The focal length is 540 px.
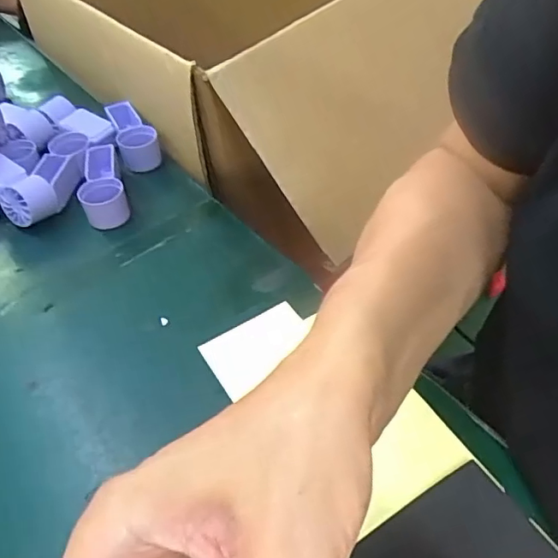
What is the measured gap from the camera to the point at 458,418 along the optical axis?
348mm

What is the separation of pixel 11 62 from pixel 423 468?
2.759ft

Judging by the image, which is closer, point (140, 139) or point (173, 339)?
point (173, 339)

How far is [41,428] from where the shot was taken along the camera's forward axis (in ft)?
1.23

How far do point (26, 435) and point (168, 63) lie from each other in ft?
1.14

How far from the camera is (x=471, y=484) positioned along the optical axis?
328mm

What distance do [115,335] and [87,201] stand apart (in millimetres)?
145

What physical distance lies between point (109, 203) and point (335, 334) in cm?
34.9

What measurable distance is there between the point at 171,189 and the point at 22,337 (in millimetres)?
199

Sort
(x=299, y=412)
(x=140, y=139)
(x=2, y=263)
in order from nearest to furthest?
(x=299, y=412) < (x=2, y=263) < (x=140, y=139)

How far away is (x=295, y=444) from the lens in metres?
0.16

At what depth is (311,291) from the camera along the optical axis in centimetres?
43.7

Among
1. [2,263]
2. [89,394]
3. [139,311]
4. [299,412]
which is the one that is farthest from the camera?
[2,263]

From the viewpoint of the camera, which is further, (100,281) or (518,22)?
(100,281)

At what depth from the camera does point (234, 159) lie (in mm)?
573

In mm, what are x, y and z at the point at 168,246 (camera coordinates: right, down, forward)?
(-99, -29, 485)

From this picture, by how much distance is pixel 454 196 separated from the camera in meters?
0.31

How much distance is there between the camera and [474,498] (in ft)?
1.06

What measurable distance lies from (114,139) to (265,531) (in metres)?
0.51

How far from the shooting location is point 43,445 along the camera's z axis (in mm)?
364

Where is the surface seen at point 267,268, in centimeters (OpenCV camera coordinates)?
(-1.0, -0.9, 45.7)

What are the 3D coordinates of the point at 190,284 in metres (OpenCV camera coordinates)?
(-0.074, 0.005, 0.453)
